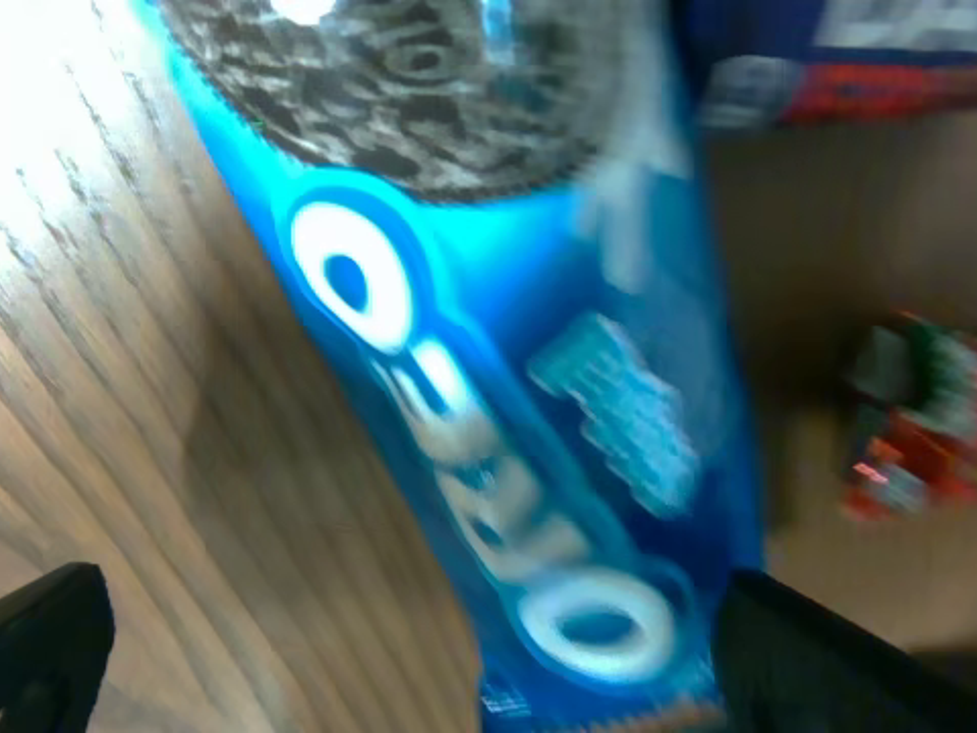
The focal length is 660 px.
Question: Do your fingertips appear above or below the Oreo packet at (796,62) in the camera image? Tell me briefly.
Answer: In the camera image, the fingertips are below the Oreo packet at (796,62).

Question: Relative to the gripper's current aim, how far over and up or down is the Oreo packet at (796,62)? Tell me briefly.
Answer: I'd say 4.3cm to the right and 7.1cm up.

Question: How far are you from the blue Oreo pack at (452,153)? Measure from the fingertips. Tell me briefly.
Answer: 6.7cm in a straight line.

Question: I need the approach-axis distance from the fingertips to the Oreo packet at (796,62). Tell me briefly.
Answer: I'd say 0.7cm.

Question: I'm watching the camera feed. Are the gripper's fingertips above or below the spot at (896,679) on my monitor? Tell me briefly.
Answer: In the image, the gripper's fingertips are above the spot at (896,679).

